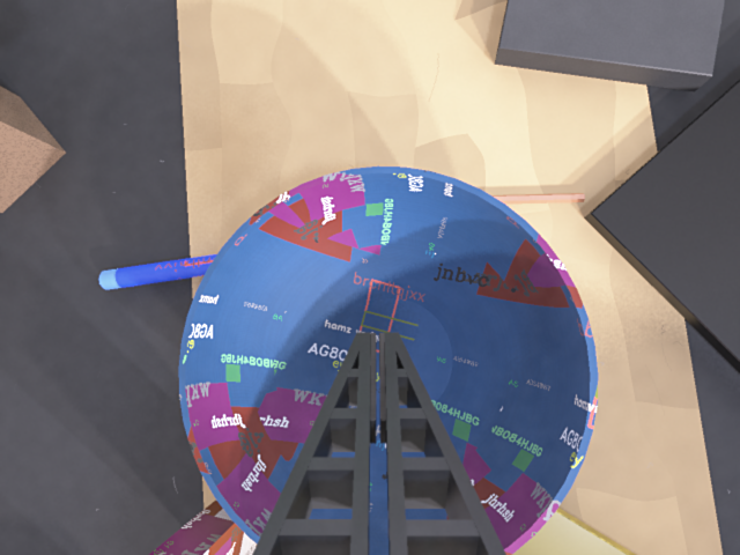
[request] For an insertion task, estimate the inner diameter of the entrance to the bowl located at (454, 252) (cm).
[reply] 14.3
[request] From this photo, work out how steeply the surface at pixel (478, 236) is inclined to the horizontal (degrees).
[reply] 63
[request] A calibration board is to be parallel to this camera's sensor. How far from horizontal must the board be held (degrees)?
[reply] 9
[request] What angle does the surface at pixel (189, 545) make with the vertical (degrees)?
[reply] 0
